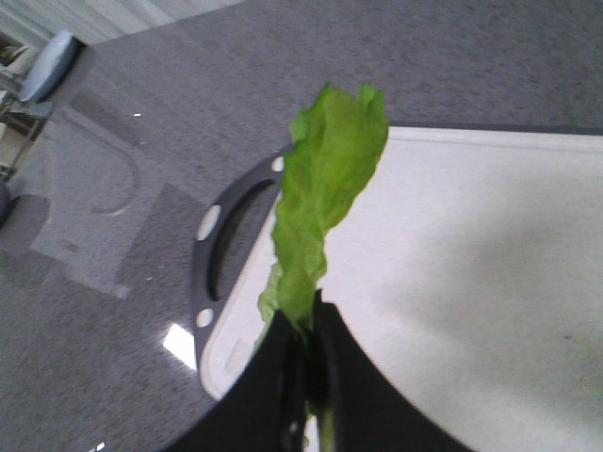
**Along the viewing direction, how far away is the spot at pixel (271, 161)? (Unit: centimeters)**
Maybe 40.9 cm.

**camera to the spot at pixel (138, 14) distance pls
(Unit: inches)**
Somewhere near 31.4 in.

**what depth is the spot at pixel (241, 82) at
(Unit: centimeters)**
About 52.2 cm.

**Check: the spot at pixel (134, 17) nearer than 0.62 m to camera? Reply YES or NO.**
NO

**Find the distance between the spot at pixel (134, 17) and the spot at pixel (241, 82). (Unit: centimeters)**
About 41.5 cm.

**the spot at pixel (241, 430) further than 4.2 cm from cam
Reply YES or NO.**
YES

